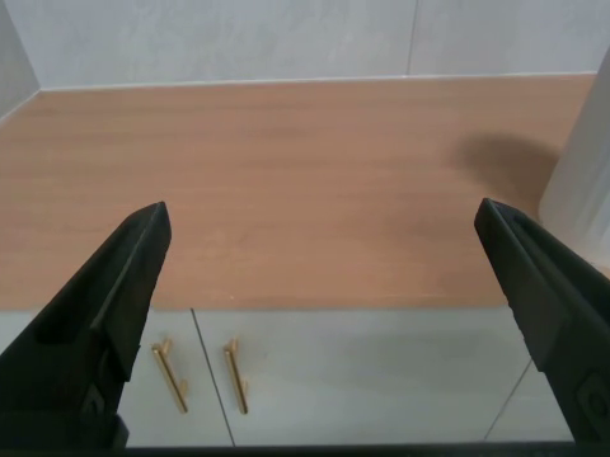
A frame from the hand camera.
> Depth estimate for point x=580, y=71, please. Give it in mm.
864
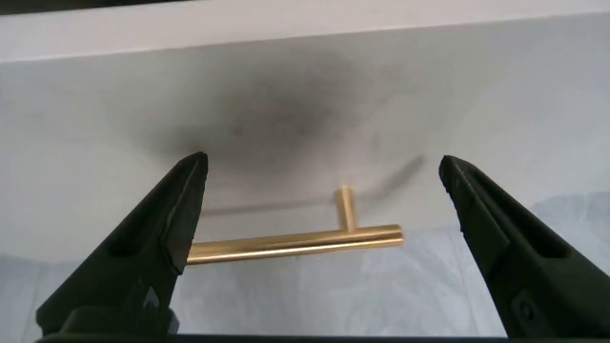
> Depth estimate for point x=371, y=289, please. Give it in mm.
571
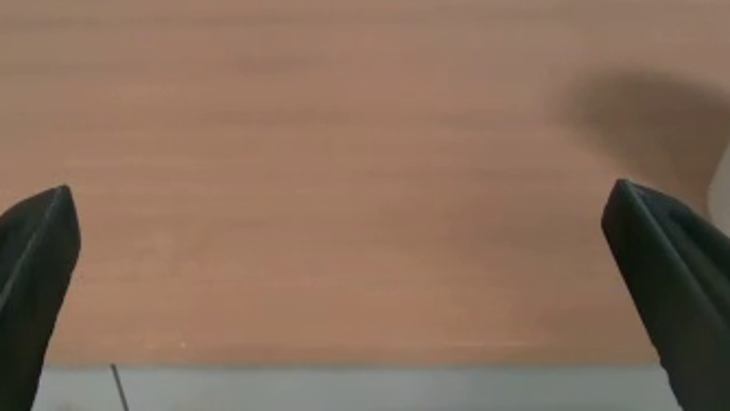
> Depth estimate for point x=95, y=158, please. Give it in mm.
554
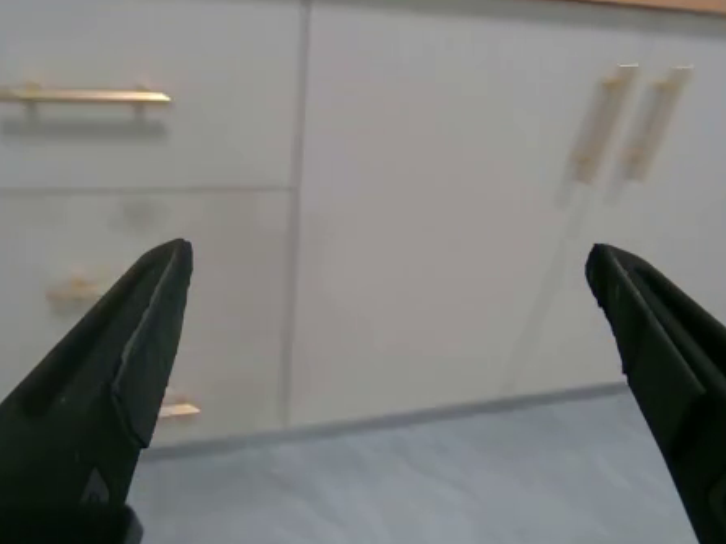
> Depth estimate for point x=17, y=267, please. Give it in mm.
593
